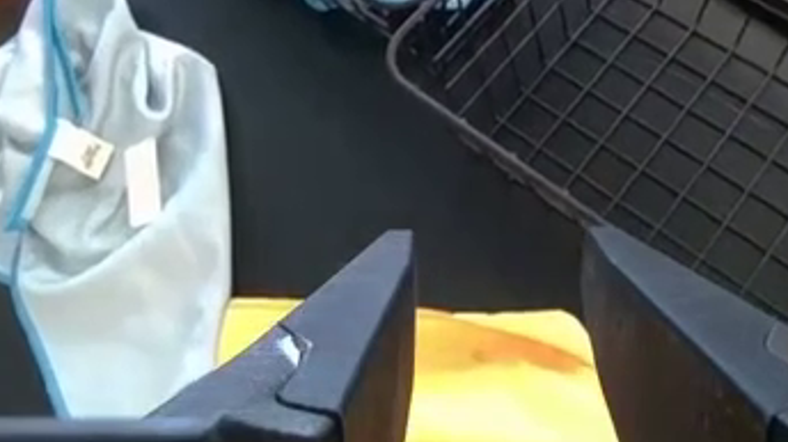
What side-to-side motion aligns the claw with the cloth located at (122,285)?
Left by 19.4 cm
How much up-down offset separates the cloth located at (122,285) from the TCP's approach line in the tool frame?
Down by 16.7 cm
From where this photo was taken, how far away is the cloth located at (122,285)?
42.0 cm
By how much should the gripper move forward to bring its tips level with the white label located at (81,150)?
32.2 cm
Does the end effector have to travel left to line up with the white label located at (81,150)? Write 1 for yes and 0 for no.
1
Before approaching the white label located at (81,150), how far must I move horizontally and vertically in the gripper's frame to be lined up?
Left by 23.1 cm, then down by 10.6 cm
